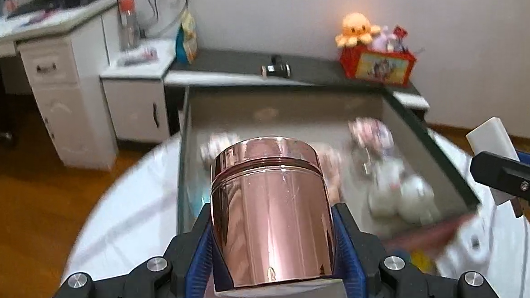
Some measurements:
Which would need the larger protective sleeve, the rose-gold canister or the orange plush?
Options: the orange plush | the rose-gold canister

the orange plush

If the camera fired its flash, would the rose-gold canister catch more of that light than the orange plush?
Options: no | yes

yes

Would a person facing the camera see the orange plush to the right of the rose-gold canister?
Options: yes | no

no

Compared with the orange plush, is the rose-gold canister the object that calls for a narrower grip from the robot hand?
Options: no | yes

yes

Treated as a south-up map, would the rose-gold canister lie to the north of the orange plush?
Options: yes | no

yes

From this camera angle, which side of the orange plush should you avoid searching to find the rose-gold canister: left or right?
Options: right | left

right

